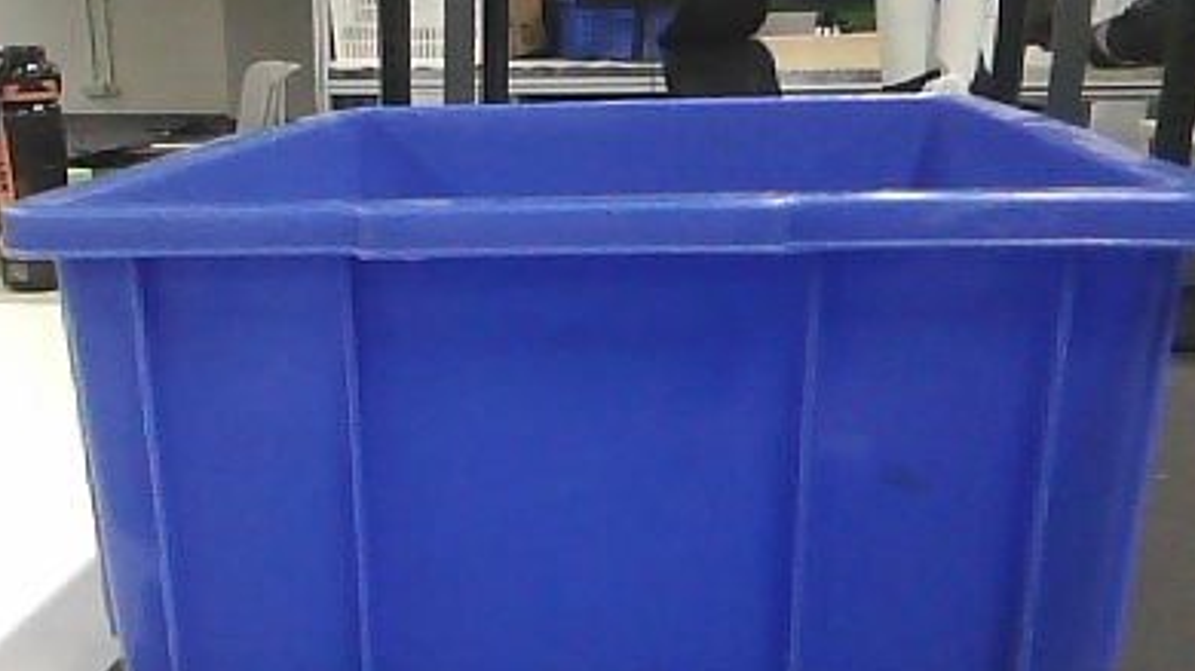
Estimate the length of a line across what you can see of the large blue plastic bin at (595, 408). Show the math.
Real size ≈ 31.5 cm
Edges: (82, 394), (1154, 424)
Size in the image = √((1154 − 82)² + (424 − 394)²) = 1072 px
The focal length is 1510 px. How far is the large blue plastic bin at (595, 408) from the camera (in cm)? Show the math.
Depth = focal length × real size ÷ size in the image = 1510 × 31.5 ÷ 1072 = 44.4 cm
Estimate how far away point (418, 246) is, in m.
0.423
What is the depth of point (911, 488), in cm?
44.2
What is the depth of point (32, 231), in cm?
44.5
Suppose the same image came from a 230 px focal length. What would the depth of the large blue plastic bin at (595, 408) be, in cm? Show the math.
Depth = focal length × real size ÷ size in the image = 230 × 31.5 ÷ 1072 = 6.8 cm
